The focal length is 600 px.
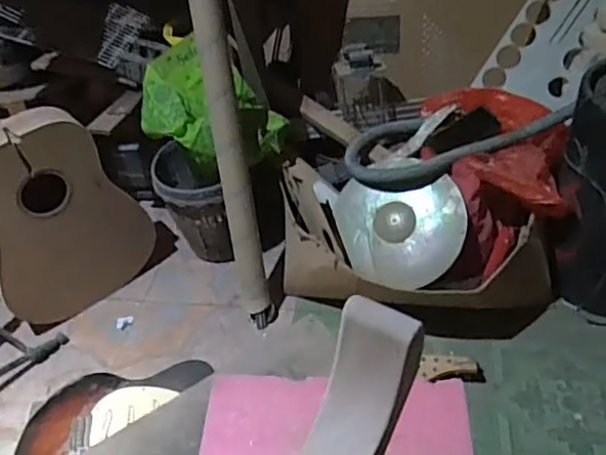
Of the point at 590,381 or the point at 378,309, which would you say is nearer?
the point at 378,309

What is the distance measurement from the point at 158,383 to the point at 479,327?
690mm

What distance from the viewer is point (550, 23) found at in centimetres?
143.4

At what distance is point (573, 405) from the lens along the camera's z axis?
116.2 centimetres

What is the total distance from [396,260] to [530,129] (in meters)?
0.416

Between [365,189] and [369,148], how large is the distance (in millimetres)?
131

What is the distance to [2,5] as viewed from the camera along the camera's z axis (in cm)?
144.2

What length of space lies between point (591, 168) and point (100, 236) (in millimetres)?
1080

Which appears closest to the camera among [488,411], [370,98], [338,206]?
[488,411]

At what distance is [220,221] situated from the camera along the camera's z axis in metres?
1.432

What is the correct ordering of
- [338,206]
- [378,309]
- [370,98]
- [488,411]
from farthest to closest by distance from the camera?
[370,98] > [338,206] > [488,411] > [378,309]

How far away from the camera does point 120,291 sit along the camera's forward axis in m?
1.521

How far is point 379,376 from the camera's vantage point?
35.2cm

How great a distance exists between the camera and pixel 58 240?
1.364 m

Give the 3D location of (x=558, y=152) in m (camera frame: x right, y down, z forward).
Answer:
(0.545, -0.161, 1.277)

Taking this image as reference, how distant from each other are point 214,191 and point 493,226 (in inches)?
24.78

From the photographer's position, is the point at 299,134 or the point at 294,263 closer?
the point at 294,263

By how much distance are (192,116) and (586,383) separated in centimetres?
98.7

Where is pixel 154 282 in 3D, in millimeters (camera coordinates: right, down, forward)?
(-385, 141, 1533)

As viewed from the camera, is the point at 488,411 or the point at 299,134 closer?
the point at 488,411

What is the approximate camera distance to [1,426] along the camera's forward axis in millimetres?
1288

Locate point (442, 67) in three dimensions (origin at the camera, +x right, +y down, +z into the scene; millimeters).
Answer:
(362, -416, 1548)

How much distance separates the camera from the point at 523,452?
44.04 inches
